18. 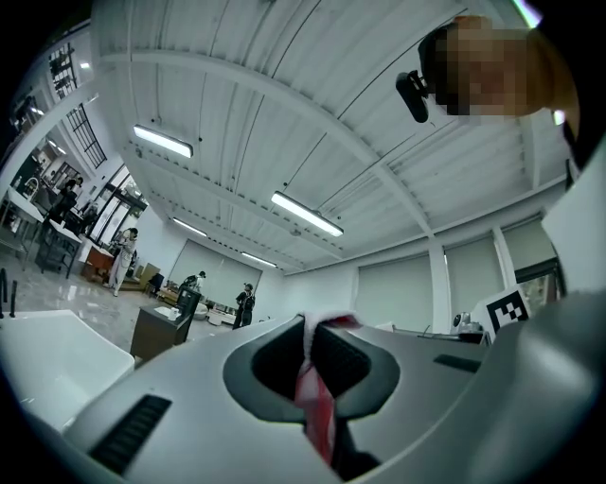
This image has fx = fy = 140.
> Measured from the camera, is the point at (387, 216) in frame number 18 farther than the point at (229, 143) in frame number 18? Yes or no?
Yes.
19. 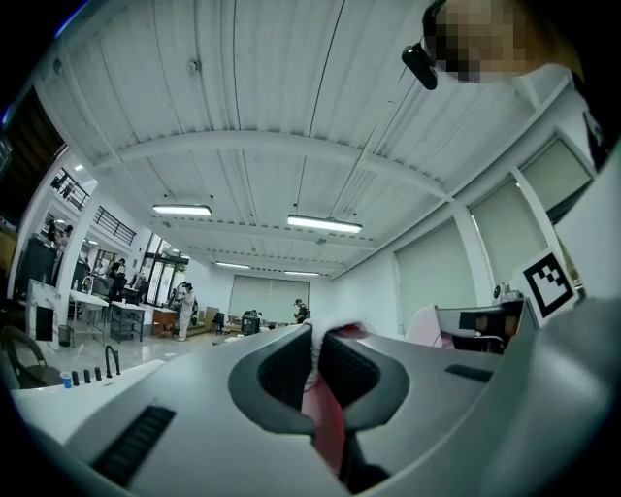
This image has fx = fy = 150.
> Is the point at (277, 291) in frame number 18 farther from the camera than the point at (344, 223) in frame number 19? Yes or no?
Yes.
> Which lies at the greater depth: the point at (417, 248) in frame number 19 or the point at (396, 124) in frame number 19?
The point at (417, 248) in frame number 19.
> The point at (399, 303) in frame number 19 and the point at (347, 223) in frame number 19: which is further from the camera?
The point at (399, 303) in frame number 19.
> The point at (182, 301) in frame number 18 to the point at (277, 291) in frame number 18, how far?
3.61 m.
